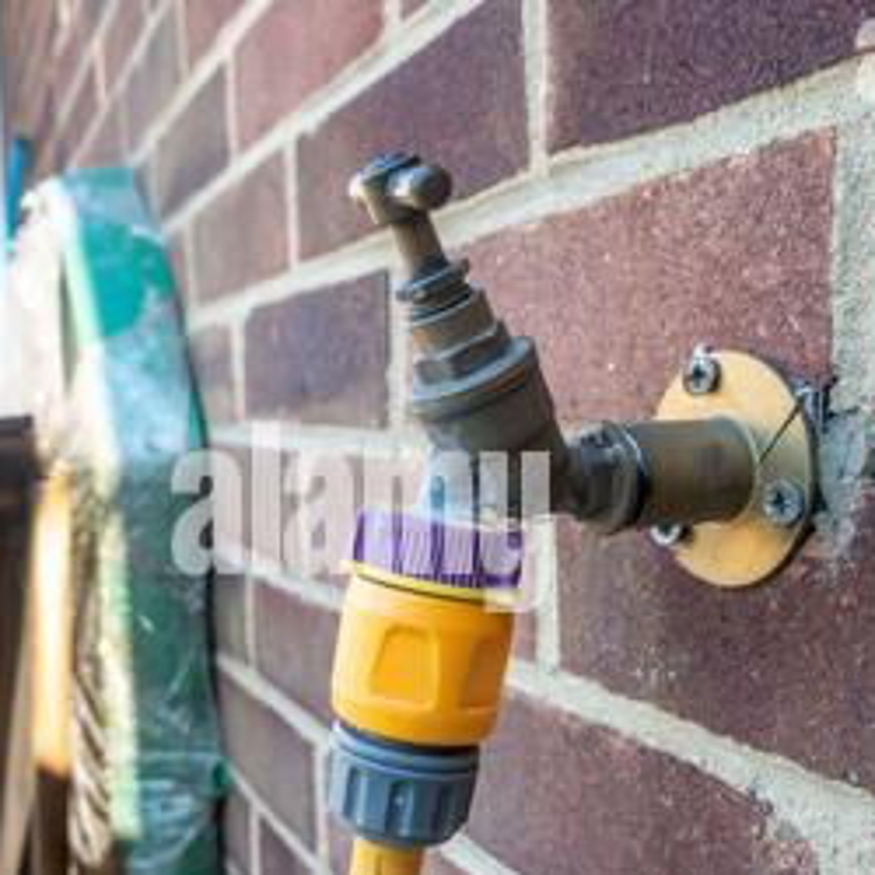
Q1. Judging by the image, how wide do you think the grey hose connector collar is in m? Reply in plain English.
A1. The estimated width of the grey hose connector collar is 0.034 meters.

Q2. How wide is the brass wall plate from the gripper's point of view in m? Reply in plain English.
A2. In reality, the brass wall plate is 0.058 meters wide.

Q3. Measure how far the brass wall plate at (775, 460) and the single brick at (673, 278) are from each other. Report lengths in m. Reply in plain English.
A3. A string stretched from the brass wall plate at (775, 460) to the single brick at (673, 278) would measure 0.064 meters.

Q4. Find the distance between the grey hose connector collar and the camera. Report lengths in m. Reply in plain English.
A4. The grey hose connector collar lies at roughly 0.429 meters from the camera.

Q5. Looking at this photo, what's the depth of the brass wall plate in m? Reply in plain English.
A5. Looking through the camera, the brass wall plate is about 0.441 meters away.

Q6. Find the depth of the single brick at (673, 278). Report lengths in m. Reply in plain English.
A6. Along the camera's viewing axis, the single brick at (673, 278) is 0.475 meters out.

